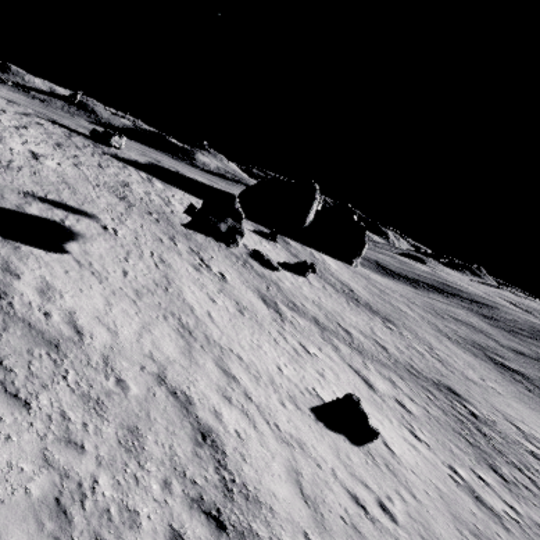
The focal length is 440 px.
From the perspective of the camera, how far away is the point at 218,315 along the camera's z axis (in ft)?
57.8

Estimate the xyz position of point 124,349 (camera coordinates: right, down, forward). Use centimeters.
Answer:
(-380, 208, 1148)

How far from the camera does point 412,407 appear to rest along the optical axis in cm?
2155

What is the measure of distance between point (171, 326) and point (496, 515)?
13002 millimetres

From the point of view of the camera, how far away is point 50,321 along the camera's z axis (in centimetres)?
1070

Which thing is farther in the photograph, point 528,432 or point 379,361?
point 528,432

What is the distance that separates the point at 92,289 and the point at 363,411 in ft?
32.8

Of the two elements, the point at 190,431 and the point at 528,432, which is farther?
the point at 528,432

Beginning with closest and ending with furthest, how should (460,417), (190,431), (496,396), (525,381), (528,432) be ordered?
(190,431) → (460,417) → (528,432) → (496,396) → (525,381)

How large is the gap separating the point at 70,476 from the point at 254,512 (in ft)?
12.4

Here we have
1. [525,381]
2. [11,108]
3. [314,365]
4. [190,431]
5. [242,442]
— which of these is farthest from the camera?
[525,381]

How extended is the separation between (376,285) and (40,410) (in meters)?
51.8

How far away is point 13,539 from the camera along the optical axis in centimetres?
581

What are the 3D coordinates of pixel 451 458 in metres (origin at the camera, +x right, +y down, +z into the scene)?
(7.41, 7.74, 18.08)

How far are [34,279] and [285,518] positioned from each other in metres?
8.78

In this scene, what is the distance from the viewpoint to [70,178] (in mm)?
22741

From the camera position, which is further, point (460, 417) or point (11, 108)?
point (11, 108)

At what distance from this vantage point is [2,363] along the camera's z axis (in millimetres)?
8537

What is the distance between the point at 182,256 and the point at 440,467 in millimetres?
14507

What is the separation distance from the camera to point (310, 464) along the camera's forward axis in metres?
11.8

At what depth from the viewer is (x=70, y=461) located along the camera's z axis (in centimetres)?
741

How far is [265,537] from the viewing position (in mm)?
8511

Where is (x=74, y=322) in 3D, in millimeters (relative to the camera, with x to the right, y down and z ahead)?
(-4989, 1364, 11242)
